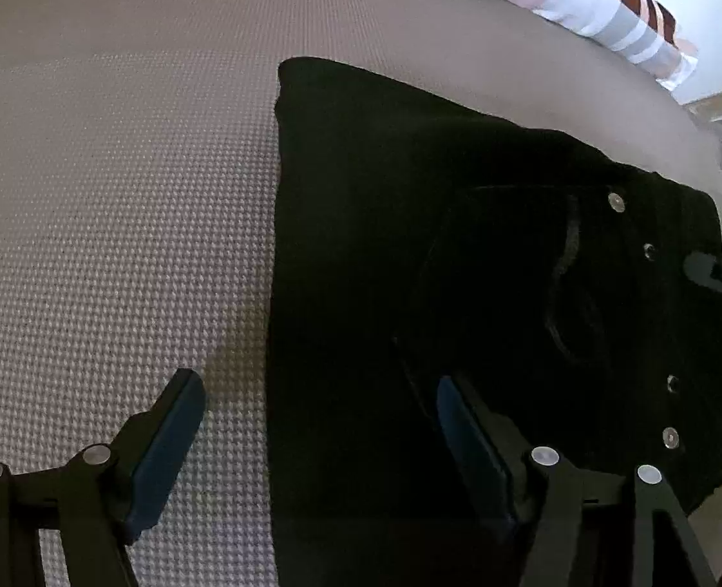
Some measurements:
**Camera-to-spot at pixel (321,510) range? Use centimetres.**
10.5

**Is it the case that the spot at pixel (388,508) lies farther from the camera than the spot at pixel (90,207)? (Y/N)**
N

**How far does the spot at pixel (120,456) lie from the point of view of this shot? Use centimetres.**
6.7

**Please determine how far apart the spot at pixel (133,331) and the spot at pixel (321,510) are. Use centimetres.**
8.5

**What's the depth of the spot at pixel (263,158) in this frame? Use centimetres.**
16.3

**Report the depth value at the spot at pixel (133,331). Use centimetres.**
11.8

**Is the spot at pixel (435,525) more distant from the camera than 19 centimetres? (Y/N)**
N

